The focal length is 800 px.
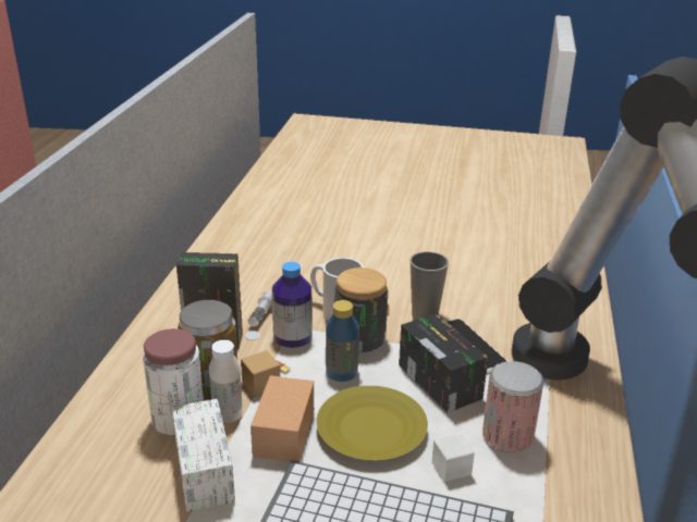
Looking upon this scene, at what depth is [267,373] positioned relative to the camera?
1.216 metres

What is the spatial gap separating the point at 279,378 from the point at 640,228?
931mm

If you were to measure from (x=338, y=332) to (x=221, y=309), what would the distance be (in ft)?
0.587

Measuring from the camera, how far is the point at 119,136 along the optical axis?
1.510m

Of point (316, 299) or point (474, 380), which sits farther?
point (316, 299)

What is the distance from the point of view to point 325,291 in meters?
1.391

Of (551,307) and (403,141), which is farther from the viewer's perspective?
(403,141)

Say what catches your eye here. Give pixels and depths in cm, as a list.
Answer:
- box (442,362): 117.6 cm
- jar (171,375): 109.1 cm
- bolt (260,309): 139.6 cm
- can (512,406): 108.4 cm

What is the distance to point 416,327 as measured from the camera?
1.252 metres

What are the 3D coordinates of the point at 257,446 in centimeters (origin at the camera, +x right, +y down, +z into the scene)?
(-12.5, 25.5, 110.2)

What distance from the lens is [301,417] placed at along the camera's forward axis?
43.40 inches

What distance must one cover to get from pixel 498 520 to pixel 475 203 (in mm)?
954

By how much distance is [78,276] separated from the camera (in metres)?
1.418

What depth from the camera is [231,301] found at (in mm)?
1287

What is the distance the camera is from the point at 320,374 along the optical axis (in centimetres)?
127.6

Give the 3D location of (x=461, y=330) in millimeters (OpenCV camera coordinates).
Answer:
(193, 119, 1376)

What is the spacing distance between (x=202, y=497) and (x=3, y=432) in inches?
16.22

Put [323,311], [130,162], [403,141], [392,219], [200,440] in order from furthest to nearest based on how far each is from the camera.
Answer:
[403,141]
[392,219]
[130,162]
[323,311]
[200,440]
